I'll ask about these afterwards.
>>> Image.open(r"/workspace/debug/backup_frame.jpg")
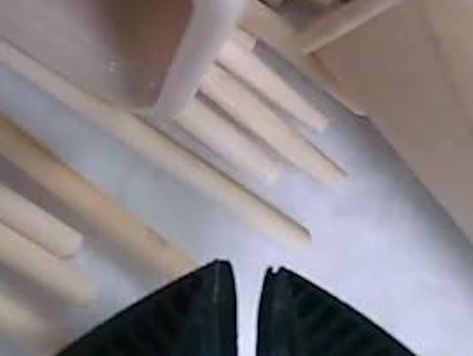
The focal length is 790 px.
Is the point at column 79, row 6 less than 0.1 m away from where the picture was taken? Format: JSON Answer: {"value": false}
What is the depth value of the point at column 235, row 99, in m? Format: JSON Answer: {"value_m": 0.145}
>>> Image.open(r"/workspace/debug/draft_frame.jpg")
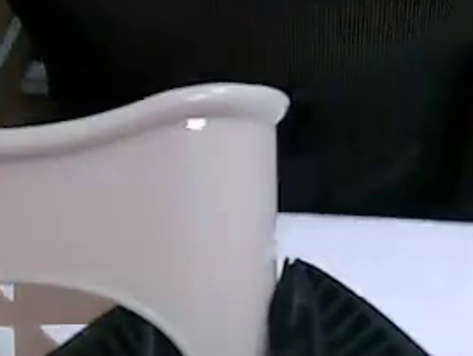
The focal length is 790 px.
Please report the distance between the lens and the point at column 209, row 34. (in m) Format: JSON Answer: {"value_m": 0.579}
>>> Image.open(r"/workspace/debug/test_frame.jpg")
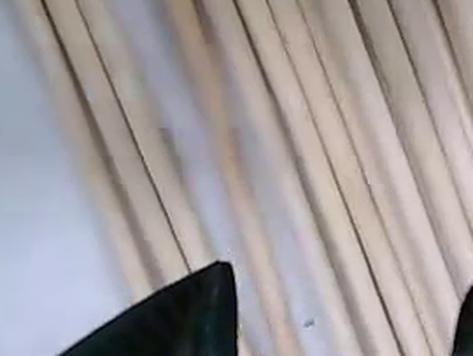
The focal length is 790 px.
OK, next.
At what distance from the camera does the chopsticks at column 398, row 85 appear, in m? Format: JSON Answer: {"value_m": 0.168}
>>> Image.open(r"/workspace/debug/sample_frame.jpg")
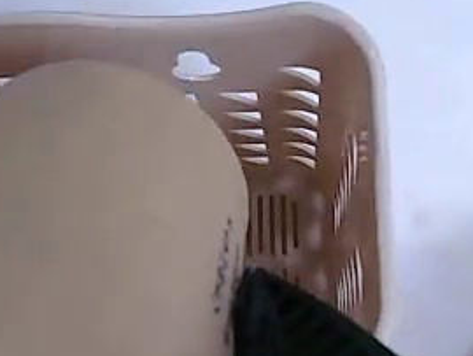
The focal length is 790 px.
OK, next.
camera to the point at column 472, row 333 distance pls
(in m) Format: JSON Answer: {"value_m": 0.292}
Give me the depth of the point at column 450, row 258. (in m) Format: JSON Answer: {"value_m": 0.299}
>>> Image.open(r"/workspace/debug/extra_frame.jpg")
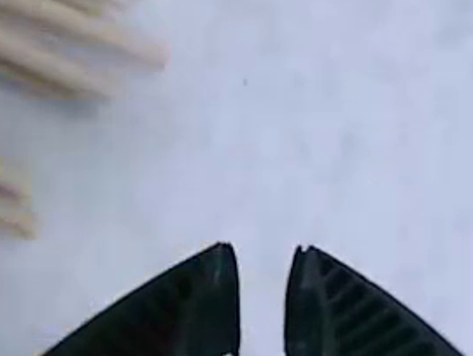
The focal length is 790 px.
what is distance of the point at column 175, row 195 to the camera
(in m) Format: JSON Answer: {"value_m": 0.195}
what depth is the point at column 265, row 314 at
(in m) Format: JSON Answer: {"value_m": 0.199}
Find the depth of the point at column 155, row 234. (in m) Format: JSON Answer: {"value_m": 0.194}
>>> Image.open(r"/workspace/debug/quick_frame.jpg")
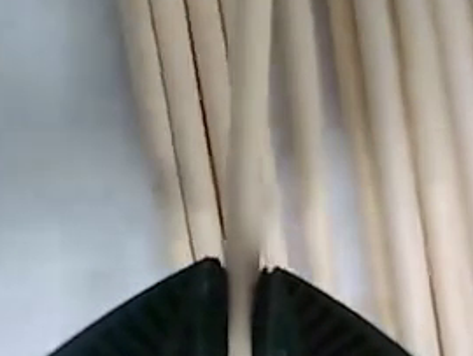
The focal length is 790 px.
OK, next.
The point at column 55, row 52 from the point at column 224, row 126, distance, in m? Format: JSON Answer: {"value_m": 0.033}
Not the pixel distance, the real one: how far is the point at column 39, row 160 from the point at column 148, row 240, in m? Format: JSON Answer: {"value_m": 0.025}
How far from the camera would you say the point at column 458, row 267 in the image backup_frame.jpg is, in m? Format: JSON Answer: {"value_m": 0.156}
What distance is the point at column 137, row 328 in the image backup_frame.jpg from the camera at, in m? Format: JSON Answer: {"value_m": 0.113}
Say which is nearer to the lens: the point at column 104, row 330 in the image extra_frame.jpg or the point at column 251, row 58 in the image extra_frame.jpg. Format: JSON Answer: {"value": "point at column 104, row 330 in the image extra_frame.jpg"}
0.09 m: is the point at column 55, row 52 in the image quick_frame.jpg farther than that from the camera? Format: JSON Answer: {"value": true}
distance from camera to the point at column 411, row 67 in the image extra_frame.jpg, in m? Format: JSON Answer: {"value_m": 0.204}
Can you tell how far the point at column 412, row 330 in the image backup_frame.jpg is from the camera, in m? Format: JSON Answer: {"value_m": 0.152}
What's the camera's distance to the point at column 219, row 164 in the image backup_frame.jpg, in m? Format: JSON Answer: {"value_m": 0.148}
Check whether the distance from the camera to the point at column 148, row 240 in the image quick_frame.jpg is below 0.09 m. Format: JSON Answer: {"value": false}
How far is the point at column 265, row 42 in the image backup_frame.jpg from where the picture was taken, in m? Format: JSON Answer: {"value_m": 0.148}
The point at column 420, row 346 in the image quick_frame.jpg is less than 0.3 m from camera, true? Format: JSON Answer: {"value": true}
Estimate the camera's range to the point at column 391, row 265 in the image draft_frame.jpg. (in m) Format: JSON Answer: {"value_m": 0.471}
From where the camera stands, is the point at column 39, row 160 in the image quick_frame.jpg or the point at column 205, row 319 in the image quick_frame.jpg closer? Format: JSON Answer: {"value": "point at column 205, row 319 in the image quick_frame.jpg"}
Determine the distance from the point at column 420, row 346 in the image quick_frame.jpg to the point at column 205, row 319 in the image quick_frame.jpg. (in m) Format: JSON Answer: {"value_m": 0.058}
